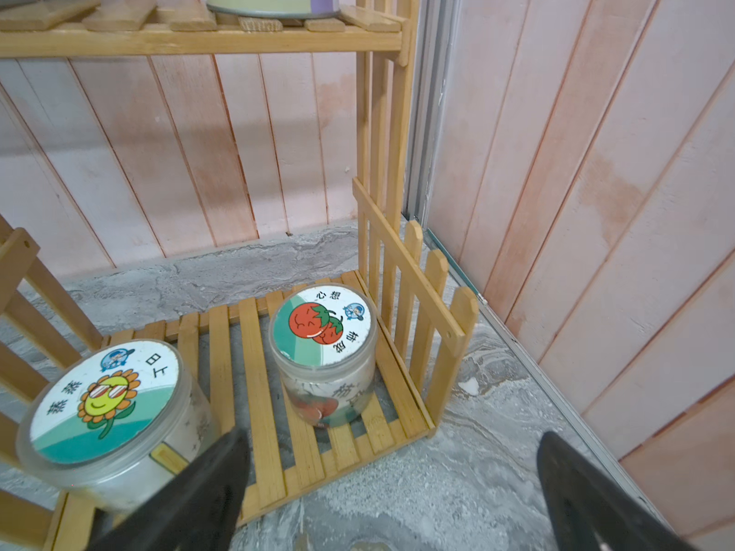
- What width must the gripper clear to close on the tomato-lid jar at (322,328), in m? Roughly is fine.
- 0.07 m
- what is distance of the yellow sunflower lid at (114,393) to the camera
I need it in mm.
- 195 mm
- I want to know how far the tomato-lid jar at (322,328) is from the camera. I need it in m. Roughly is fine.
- 0.24 m
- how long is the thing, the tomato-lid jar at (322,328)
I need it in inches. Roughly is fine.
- 5 in
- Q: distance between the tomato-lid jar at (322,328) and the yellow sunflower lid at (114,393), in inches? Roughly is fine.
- 5 in
